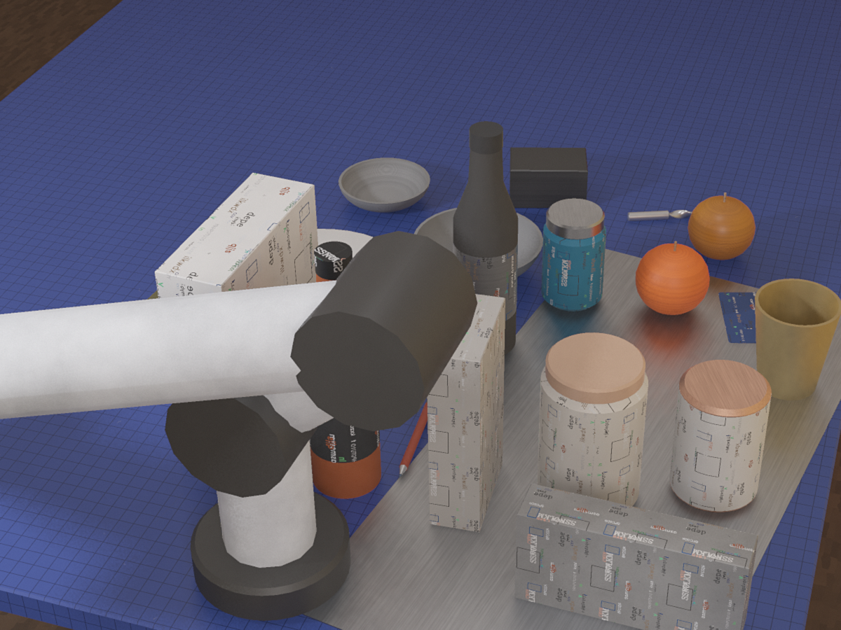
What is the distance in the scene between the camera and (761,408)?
47.92 inches

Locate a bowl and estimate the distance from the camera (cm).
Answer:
(384,184), 172.2 cm

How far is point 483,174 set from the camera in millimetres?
1355

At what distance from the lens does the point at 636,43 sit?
2.022 m

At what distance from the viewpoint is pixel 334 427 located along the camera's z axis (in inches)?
49.35

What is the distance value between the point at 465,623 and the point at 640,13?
1.160 metres

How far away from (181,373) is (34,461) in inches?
14.50

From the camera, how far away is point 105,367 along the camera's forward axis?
1.039 m

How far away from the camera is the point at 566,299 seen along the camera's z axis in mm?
1502

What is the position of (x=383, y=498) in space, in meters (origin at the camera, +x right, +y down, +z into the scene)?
(-0.031, 0.156, 1.296)

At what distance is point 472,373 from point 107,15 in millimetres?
1166

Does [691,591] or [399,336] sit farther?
[691,591]

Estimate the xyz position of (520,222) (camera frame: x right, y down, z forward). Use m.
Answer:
(0.105, -0.097, 1.602)

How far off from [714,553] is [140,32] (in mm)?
1267

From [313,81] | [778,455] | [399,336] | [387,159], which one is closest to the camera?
[399,336]

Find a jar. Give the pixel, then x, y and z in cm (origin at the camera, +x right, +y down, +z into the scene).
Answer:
(573, 255), at (14.8, -5.8, 147.1)

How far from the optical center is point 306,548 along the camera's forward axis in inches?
46.99

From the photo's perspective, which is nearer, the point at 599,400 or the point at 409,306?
the point at 409,306

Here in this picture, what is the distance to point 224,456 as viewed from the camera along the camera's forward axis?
1101 millimetres
